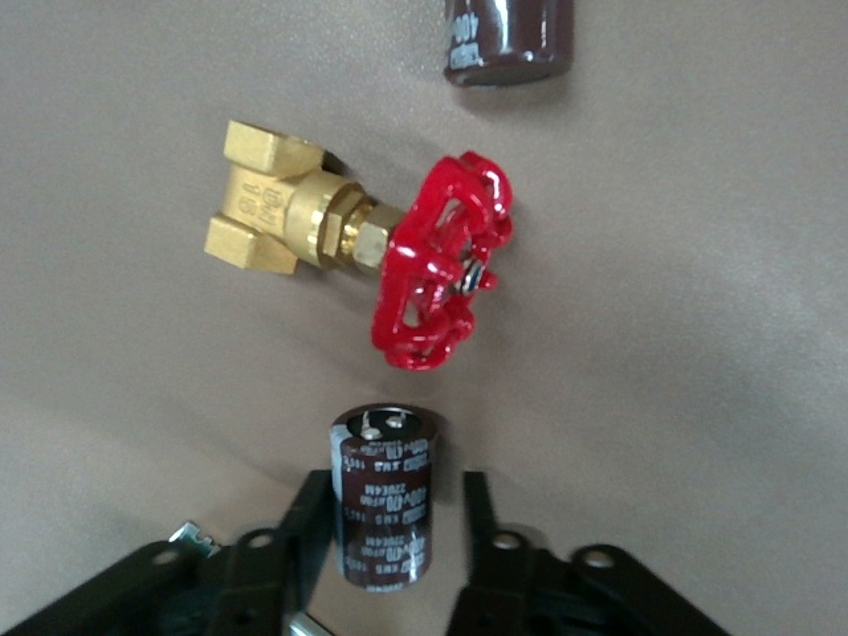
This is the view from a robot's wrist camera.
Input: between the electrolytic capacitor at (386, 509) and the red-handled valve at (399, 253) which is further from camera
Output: That would be the electrolytic capacitor.
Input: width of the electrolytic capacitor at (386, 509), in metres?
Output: Roughly 0.027 metres.
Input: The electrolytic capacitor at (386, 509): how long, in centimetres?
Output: Approximately 5.2 centimetres.
